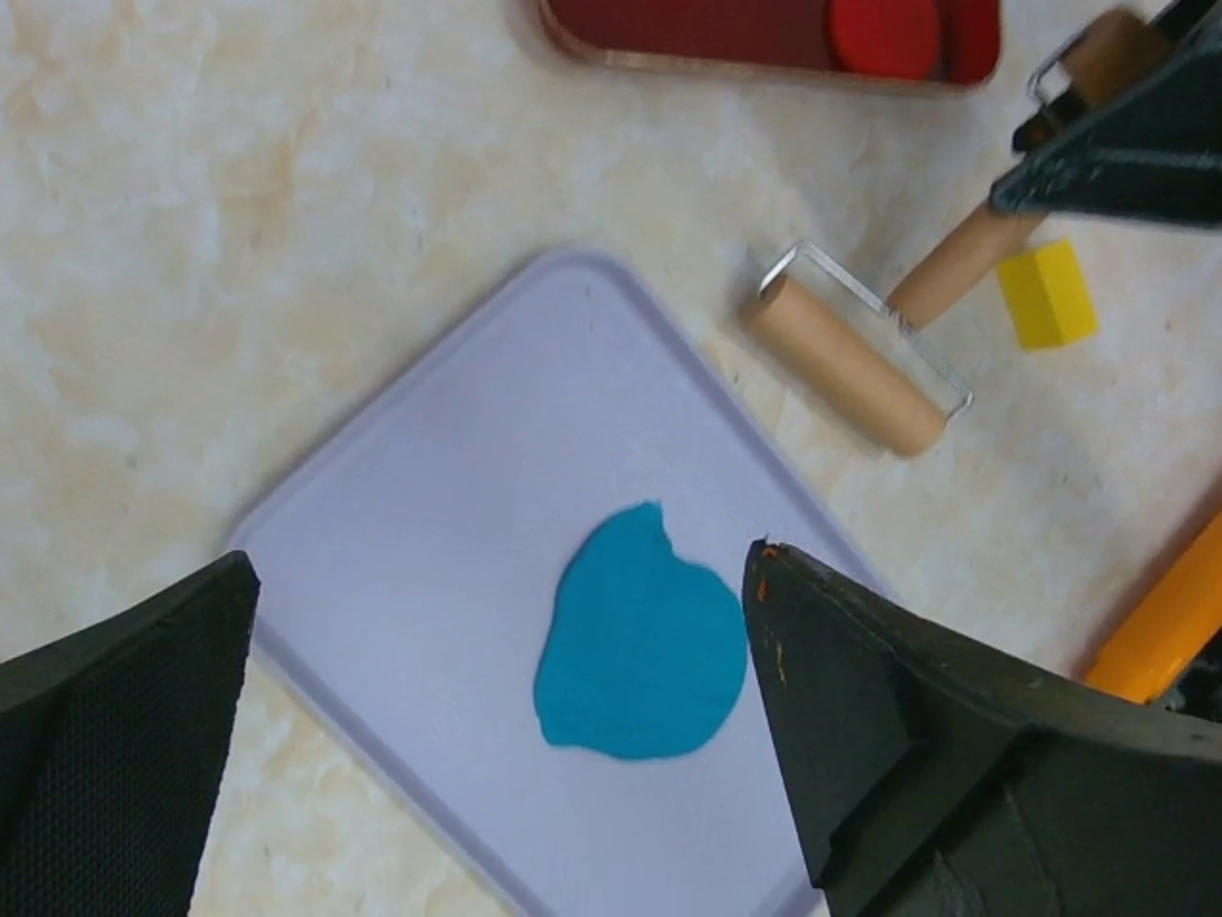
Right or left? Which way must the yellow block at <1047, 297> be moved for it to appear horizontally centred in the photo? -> Left.
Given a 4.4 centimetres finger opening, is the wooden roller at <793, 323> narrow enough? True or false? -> True.
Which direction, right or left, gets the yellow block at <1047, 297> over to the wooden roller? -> Left.
